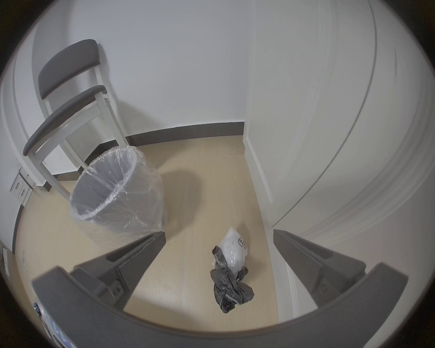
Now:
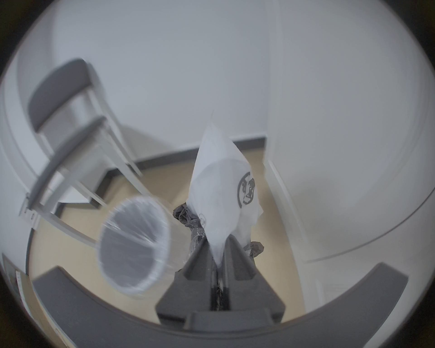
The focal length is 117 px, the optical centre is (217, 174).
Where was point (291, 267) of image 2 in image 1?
[259, 242]
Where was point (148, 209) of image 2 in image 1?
[124, 154]
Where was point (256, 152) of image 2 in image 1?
[238, 137]
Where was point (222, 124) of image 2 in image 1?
[207, 107]
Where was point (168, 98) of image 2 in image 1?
[162, 80]
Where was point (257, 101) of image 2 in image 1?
[240, 87]
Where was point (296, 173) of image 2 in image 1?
[260, 137]
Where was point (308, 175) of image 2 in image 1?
[267, 132]
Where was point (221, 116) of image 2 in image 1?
[207, 99]
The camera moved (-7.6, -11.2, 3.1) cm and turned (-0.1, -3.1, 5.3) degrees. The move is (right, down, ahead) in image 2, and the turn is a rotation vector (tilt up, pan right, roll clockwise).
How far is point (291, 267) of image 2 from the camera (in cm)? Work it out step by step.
In image 1: (259, 242)
Lens distortion: too large to triangulate
Estimated depth ≈ 28.2 cm
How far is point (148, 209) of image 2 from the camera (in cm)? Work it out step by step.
In image 1: (124, 154)
Lens distortion: too large to triangulate
Estimated depth ≈ 24.7 cm
